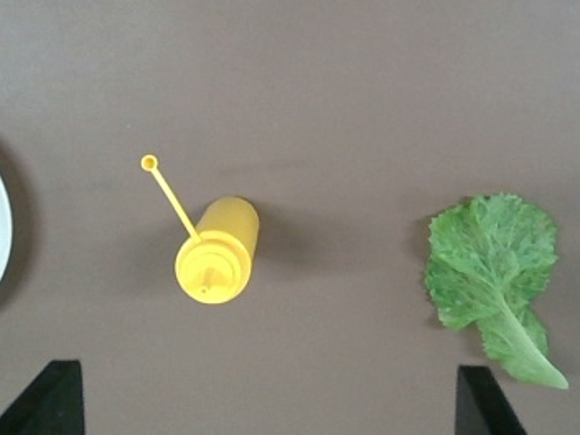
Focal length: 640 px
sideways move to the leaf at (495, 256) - right 6 inches
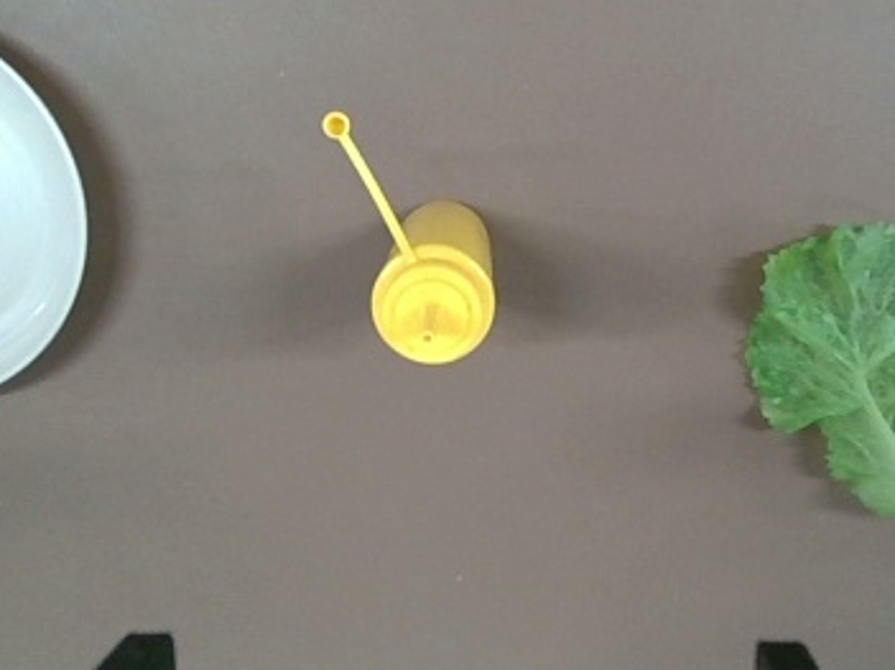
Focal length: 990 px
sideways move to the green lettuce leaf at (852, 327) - right 7 inches
